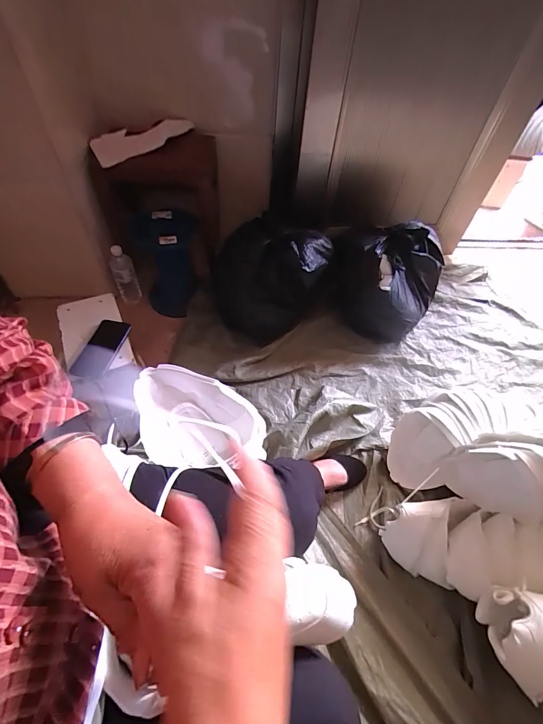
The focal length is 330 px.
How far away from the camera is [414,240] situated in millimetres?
1027

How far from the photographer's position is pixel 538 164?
5.048 ft

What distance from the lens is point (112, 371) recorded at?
0.80 m

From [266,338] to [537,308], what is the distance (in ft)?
3.59

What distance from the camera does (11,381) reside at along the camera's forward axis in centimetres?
28.4

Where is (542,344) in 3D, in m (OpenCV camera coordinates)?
(0.973, -0.064, 1.204)

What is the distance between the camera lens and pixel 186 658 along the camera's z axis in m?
0.16

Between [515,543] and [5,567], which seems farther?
[515,543]

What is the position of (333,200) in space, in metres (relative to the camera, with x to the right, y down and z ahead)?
(0.240, -0.625, 1.293)

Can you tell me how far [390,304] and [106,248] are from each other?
3.032 ft

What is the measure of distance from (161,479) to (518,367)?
47.41 inches

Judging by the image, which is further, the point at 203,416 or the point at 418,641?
the point at 418,641

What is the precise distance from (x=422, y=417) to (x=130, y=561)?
0.82 meters

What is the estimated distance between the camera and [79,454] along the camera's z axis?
278 millimetres

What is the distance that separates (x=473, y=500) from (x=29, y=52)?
4.596 feet

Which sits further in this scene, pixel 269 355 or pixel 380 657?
pixel 269 355

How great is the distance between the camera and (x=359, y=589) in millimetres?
734

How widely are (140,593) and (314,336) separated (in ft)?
3.19

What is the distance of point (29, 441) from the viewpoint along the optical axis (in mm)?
269

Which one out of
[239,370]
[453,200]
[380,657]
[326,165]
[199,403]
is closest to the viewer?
[199,403]

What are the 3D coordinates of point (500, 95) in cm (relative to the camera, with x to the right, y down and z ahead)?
(72.2, -84.0, 105.5)

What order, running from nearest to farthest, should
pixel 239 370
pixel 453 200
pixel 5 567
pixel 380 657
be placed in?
pixel 5 567
pixel 380 657
pixel 239 370
pixel 453 200

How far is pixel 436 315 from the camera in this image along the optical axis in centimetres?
124.9
